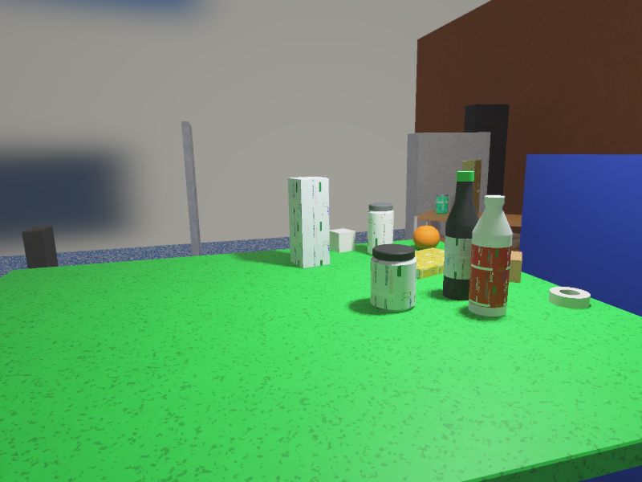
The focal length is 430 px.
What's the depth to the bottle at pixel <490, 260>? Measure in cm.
68.4 cm
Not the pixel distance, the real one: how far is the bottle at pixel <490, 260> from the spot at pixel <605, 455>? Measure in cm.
33.5 cm
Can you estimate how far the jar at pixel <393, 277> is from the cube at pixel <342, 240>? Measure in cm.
45.3 cm
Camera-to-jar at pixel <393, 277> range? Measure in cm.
71.0 cm
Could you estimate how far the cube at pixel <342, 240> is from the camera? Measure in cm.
115.5 cm
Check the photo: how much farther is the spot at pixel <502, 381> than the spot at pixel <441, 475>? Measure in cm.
14.3 cm
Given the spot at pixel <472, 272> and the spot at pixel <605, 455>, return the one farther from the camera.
The spot at pixel <472, 272>
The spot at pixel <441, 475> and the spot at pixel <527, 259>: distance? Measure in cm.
119.0 cm
